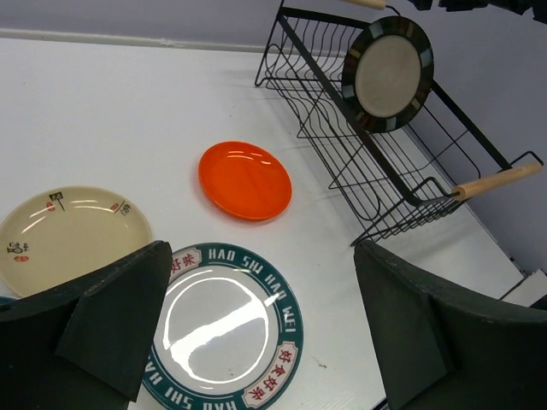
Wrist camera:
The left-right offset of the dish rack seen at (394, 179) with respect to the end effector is 16.3 centimeters right.
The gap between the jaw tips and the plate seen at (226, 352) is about 27.2 centimeters.
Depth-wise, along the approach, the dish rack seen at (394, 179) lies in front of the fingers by 22.6 centimeters.
